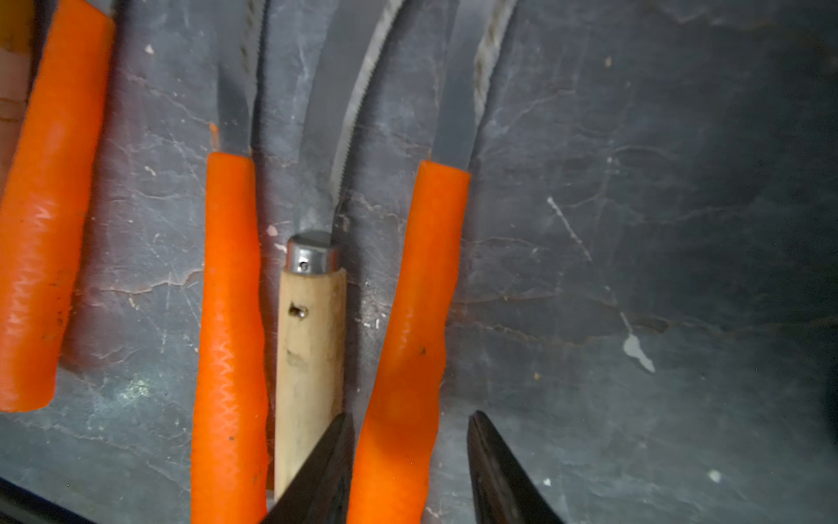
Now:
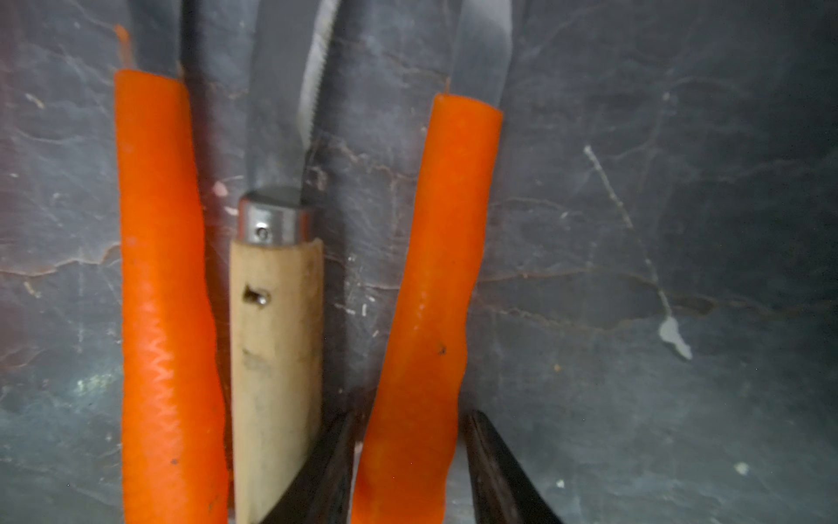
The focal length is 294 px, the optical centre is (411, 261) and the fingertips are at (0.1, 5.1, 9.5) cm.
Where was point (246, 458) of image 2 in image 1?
[285, 435]
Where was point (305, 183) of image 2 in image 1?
[334, 227]
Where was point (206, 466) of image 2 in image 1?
[253, 444]
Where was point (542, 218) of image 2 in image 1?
[517, 253]
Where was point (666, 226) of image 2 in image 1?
[620, 259]
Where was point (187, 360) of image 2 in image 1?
[243, 359]
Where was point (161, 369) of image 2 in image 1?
[226, 365]
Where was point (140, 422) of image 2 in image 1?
[209, 405]
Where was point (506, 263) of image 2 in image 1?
[489, 288]
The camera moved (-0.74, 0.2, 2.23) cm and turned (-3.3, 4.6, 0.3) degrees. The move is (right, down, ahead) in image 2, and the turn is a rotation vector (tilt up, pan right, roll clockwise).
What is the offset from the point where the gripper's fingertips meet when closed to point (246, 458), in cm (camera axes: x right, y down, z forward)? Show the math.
Same point in image 1: (285, 435)
Lens distortion: small
With the camera's turn undone = (285, 435) rotated by (3.3, -4.6, -0.3) degrees = (262, 420)
Parallax in y = 420 − 458 = -38 px
Pixels from centre = 420 − 261 = 159 px
Depth = (focal length × move down − pixels from centre × move ahead) / parallax = (294 × 0.2 − 159 × 2.23) / (-38) = (58.8 − 354.57) / (-38) = -295.77 / (-38) = 7.8 cm
Right of the camera ≈ -4.4 cm
Down from the camera ≈ 4.9 cm
From the fingertips = (right, down, depth) − fingertips = (-4.4, 4.9, 7.8) − (0.1, 5.1, 9.5) = (-4.5, -0.2, -1.7) cm
Is that point where the fingertips would close? maybe
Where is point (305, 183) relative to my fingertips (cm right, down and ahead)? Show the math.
Same point in image 1: (334, 227)
Lens distortion: small, but non-square pixels can throw off triangulation
Estimated depth ≈ 7.8 cm
Right of the camera ≈ -2.8 cm
Down from the camera ≈ -1.9 cm
From the fingertips = (right, down, depth) − fingertips = (-2.8, -1.9, 7.8) − (0.1, 5.1, 9.5) = (-2.9, -7.0, -1.7) cm
Is that point where the fingertips would close? no
